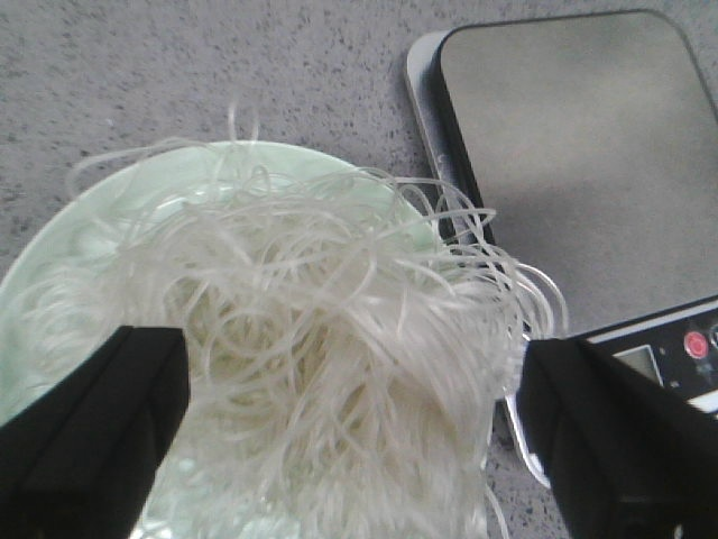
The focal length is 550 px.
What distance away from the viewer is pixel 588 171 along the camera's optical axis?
0.783 ft

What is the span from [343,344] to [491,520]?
12.3 centimetres

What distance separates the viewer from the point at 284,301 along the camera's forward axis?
6.23 inches

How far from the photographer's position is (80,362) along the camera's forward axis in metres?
0.193

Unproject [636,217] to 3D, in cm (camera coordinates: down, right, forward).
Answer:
(-1.2, 11.9, 23.9)

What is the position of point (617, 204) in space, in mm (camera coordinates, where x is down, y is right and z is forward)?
(-17, 111, 238)

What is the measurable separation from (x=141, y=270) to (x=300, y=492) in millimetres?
85

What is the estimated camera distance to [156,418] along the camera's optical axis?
9.0cm

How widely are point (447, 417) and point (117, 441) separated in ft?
0.337

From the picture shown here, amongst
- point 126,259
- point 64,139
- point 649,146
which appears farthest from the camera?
point 649,146

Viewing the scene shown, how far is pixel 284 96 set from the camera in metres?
0.253

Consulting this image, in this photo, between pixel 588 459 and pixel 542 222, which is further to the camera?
pixel 542 222

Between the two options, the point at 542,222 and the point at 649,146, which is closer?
the point at 542,222

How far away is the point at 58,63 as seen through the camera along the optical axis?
233 millimetres

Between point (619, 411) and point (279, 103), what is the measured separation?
20.4 centimetres

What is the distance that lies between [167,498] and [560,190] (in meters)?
0.184

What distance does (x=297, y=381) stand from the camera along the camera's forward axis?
0.153 m

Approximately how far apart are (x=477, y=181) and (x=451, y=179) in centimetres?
1.5

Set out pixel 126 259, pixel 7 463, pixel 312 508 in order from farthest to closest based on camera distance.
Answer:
pixel 126 259
pixel 312 508
pixel 7 463

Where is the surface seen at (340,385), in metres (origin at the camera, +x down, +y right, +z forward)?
(0.039, -0.005, 0.151)

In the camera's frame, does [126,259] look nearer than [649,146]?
Yes

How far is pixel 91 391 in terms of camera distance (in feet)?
0.281

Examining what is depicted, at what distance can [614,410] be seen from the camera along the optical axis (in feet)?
0.275
